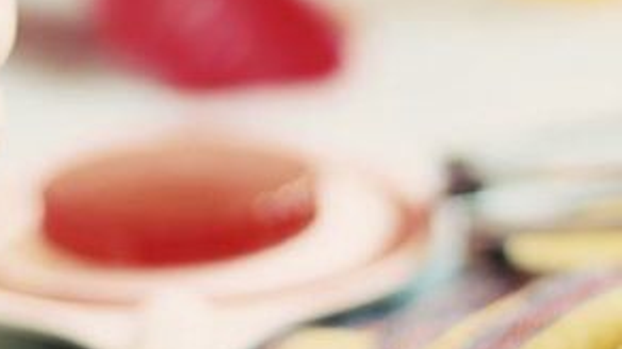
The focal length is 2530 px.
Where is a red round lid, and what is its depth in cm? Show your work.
Position in the image: (179, 203)
Endpoints: (43, 213), (316, 192)
Span in pixels = √((316 − 43)² + (213 − 192)²) = 274 px
True span ≈ 7.5 cm
Distance = focal length × true span ÷ span in pixels = 2530 × 7.5 ÷ 274 = 69.3 cm
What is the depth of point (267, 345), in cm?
65.5
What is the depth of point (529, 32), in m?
0.955
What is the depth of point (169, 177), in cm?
70.3
